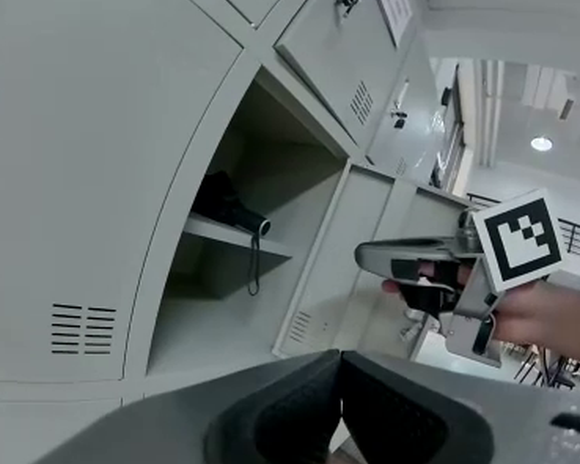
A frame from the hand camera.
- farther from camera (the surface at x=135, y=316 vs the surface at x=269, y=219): The surface at x=269, y=219
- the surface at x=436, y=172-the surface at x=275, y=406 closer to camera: The surface at x=275, y=406
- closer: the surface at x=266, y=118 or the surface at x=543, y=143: The surface at x=266, y=118
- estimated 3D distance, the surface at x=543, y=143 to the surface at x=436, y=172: 134.5 inches
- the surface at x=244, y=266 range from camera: 23.4 inches
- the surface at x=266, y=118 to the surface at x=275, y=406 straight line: 20.8 inches
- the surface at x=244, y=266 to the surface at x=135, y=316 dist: 13.9 inches
